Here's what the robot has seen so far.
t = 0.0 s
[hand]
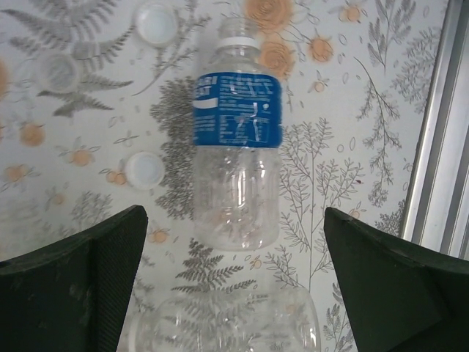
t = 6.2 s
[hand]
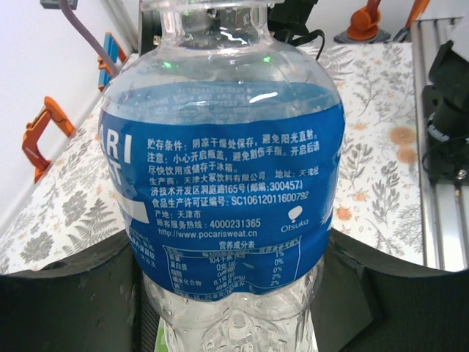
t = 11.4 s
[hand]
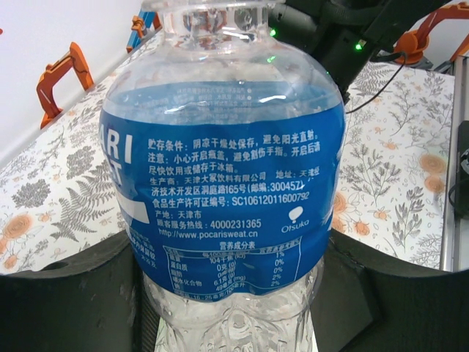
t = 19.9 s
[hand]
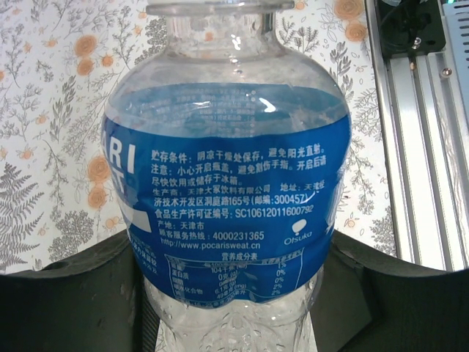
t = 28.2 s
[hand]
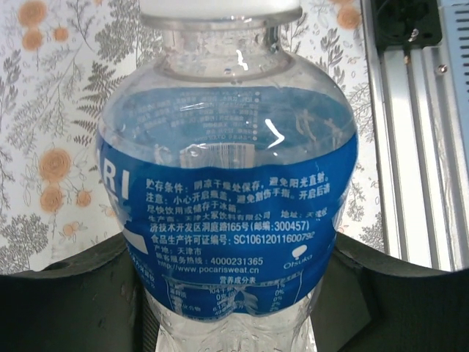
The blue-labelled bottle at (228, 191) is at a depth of 5.4 cm.
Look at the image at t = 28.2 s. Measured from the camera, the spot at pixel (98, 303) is 7.0 cm away.
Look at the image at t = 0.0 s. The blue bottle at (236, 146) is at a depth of 18.7 cm.
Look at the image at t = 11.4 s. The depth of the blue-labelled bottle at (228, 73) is 6.1 cm.
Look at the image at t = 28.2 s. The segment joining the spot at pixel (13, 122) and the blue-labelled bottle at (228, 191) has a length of 41.1 cm.
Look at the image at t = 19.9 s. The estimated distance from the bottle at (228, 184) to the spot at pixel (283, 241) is 1.8 cm.
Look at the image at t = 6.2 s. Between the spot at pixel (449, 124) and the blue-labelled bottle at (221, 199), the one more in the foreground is the blue-labelled bottle at (221, 199).
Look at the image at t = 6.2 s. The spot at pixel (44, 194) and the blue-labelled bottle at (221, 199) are 65.3 cm apart.
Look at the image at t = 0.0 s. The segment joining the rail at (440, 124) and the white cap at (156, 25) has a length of 25.7 cm.
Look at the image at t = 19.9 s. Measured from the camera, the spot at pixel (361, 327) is 6.8 cm away.
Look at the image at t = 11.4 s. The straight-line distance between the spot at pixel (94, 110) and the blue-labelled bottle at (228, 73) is 61.7 cm.
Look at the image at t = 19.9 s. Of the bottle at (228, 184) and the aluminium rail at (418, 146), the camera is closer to the bottle.
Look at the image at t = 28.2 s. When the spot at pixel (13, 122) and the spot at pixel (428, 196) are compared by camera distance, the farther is the spot at pixel (13, 122).
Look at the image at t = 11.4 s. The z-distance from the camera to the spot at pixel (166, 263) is 6.6 cm.
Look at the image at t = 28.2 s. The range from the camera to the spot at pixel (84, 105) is 35.1 cm.
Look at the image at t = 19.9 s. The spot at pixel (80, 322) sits 6.5 cm from the camera.
